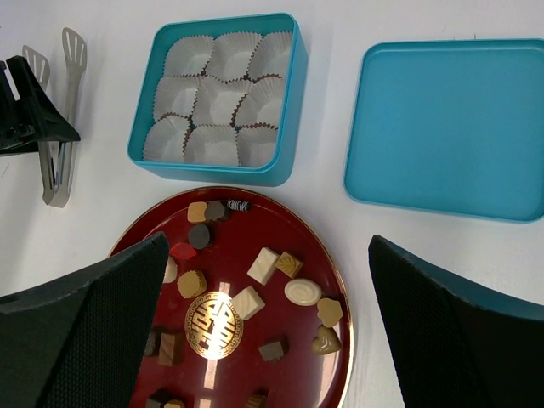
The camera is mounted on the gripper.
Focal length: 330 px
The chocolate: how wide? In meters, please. 0.022 meters
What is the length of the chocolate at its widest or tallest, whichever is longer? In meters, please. 0.034 meters
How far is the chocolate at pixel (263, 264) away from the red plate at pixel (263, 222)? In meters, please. 0.049 meters
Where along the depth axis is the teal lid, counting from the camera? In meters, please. 0.339 meters
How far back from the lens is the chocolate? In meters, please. 0.345 meters
